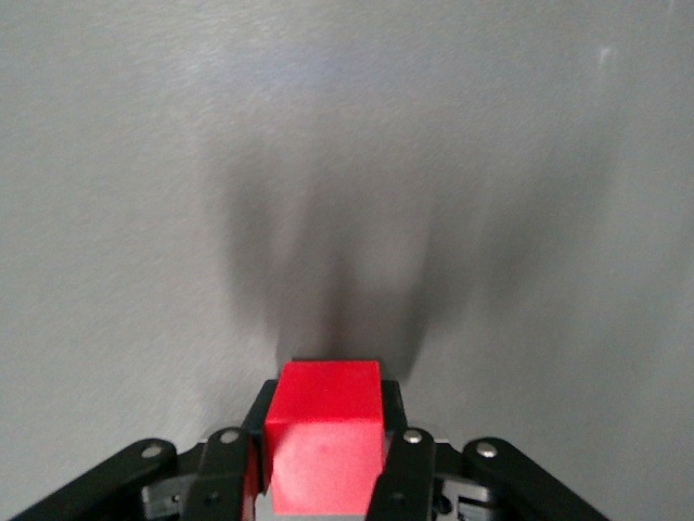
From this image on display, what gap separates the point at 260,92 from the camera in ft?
0.418

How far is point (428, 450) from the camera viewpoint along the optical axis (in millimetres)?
110

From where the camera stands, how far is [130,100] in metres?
0.126

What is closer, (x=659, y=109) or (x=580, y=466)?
(x=659, y=109)

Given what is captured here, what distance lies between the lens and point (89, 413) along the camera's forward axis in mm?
153

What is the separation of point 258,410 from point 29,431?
0.091m

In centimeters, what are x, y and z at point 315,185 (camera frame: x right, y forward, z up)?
(-1.1, 13.5, 2.5)

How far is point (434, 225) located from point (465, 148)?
2.7cm

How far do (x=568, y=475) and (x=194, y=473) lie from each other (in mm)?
150

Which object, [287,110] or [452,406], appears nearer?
[287,110]

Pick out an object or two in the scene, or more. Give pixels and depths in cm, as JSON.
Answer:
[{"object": "red cube", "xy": [322, 435], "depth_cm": 11.5}]

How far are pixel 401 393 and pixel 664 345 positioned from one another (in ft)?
0.332

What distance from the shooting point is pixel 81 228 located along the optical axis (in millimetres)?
135

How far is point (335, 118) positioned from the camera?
130 mm

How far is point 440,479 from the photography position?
0.105m

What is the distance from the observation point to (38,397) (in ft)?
0.492

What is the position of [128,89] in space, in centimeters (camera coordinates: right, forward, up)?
(-6.7, 12.5, 5.2)

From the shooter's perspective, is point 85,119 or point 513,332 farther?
point 513,332
